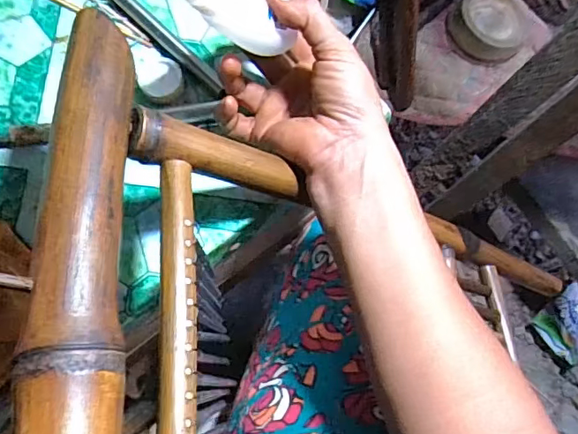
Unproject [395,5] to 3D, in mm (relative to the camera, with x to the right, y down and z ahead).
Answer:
(138, -272, 671)

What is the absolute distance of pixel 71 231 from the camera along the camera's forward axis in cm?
21.7

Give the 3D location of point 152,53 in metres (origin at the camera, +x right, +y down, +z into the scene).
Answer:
(-0.104, -0.125, 0.401)

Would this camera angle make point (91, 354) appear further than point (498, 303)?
No

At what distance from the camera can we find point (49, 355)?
0.19 m

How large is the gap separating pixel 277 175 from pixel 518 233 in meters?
0.80

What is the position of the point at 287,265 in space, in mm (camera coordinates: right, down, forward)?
(-1, 44, 470)

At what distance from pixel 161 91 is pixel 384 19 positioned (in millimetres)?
433

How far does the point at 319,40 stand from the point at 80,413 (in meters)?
0.24

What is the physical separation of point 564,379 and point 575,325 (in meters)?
0.10

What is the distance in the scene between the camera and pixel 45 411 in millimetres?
180

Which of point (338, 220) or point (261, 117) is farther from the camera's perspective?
point (261, 117)

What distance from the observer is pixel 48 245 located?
0.695ft

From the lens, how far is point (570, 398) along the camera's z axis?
34.60 inches

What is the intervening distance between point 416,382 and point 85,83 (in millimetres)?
238

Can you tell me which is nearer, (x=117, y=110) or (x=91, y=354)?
(x=91, y=354)

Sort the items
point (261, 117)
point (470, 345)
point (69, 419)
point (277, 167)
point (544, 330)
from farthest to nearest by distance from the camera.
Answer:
point (544, 330)
point (261, 117)
point (277, 167)
point (470, 345)
point (69, 419)

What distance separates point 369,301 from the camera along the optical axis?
30.6 centimetres

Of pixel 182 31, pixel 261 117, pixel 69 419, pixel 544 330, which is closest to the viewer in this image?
pixel 69 419

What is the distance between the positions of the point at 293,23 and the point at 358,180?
0.335ft

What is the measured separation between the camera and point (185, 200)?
10.92 inches

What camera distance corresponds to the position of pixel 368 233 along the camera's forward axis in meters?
0.31

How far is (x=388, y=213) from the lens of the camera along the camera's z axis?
307 millimetres
